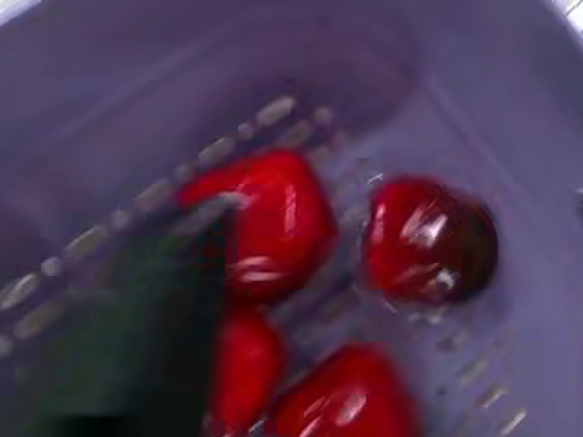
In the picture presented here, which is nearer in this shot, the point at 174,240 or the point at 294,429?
the point at 174,240

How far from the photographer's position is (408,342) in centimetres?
15.6

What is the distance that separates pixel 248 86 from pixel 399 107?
3.7 cm

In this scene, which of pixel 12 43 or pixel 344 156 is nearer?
pixel 12 43

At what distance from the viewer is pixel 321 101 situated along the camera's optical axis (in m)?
0.155

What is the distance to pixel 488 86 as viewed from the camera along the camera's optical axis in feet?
0.457

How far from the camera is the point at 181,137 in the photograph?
0.503ft

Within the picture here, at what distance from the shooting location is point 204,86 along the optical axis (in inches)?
5.96

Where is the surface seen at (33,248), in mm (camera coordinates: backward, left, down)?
(-152, 58, 6)

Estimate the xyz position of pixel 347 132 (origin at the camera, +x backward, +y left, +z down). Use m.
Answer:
(-0.155, -0.014, -0.021)

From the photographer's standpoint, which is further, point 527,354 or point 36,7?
point 527,354

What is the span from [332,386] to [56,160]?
80 mm

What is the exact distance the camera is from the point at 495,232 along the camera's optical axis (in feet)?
0.498

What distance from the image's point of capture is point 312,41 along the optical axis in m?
0.153

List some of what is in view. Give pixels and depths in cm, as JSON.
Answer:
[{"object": "loose red cherries", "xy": [342, 434], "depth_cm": 14.1}]

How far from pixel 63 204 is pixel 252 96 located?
5.0 cm

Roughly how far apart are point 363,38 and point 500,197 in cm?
5.1

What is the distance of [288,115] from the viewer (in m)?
0.155
